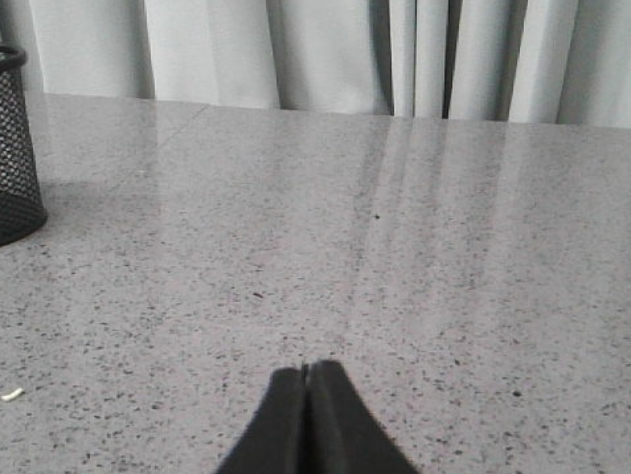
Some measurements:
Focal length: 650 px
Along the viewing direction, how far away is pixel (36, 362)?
about 0.262 metres
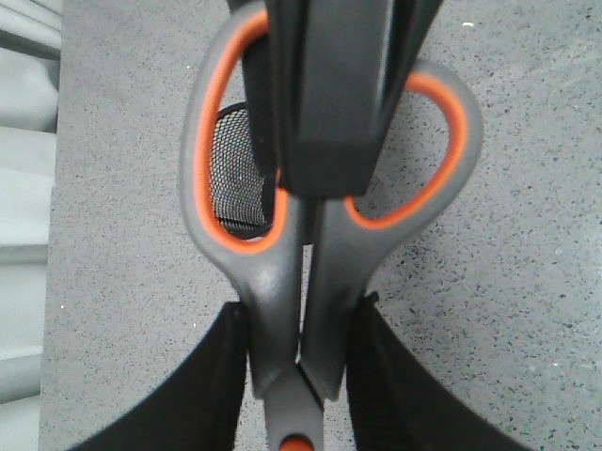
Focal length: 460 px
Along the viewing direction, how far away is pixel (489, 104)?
about 0.324 metres
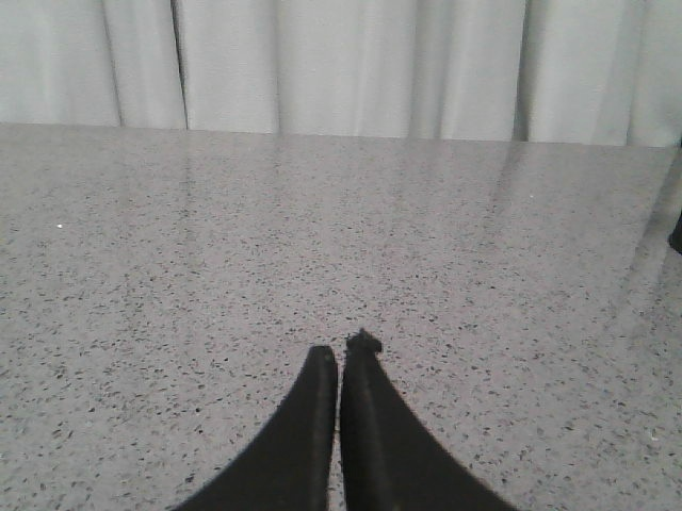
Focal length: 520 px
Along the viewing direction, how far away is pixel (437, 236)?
about 0.388 metres
